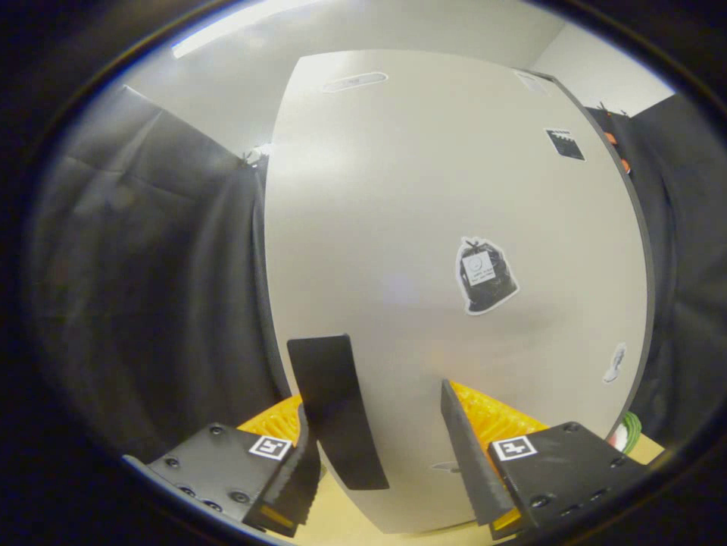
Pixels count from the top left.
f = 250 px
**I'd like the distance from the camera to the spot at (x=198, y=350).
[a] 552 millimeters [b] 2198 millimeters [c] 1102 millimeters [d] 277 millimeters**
a

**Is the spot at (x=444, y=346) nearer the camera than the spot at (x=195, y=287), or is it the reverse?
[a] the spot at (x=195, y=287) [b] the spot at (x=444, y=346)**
b

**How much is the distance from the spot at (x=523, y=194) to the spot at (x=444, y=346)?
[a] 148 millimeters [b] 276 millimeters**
a

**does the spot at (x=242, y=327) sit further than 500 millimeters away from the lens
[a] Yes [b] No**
a

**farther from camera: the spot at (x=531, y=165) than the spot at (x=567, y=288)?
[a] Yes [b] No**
a

